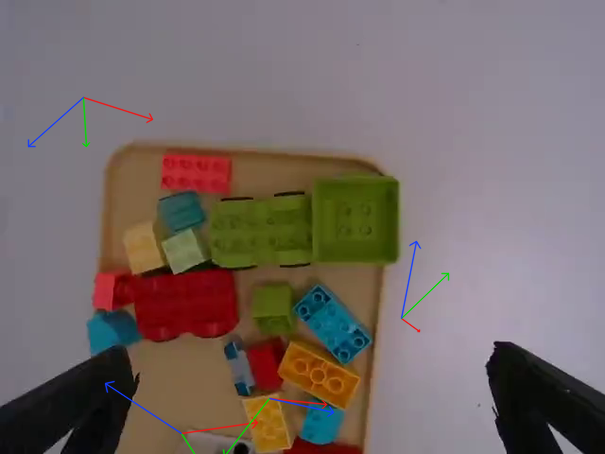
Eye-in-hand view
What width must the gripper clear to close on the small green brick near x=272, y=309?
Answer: ~3.5 cm
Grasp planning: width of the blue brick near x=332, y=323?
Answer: ~3.5 cm
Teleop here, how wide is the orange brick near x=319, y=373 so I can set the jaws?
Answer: ~3.4 cm
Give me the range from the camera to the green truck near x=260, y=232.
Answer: ~30.7 cm
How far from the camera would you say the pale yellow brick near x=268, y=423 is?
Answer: ~31.4 cm
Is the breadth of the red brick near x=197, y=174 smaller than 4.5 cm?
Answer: yep
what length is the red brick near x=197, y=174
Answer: ~6.6 cm
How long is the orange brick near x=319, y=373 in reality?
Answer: ~6.5 cm
